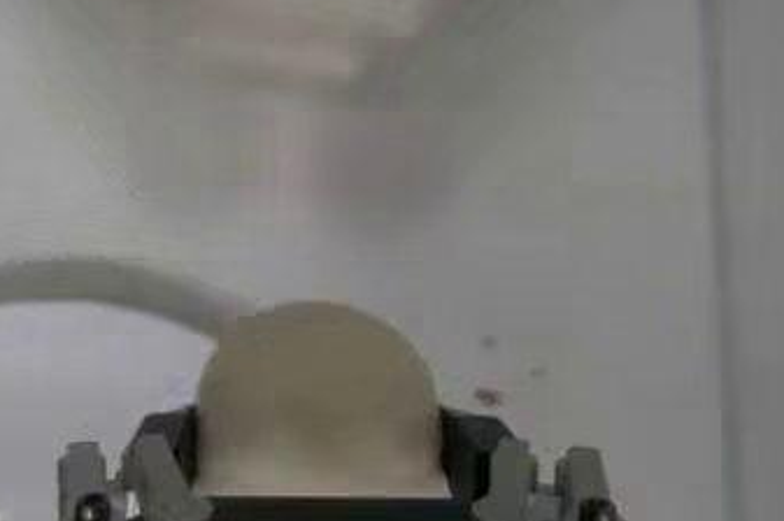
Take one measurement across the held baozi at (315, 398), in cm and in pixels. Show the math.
True span ≈ 7.1 cm
Endpoints: (196, 398), (438, 398)
Apparent span = 438 - 196 = 242 px
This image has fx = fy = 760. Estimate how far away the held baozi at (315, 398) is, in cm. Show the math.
Distance from the camera = focal length * true span / apparent span = 760 * 7.1 / 242 = 22.3 cm
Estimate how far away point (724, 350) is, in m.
0.454
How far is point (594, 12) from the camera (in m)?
0.471
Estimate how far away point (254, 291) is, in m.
0.407
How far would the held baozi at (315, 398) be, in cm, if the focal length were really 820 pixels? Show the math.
Distance from the camera = focal length * true span / apparent span = 820 * 7.1 / 242 = 24.1 cm
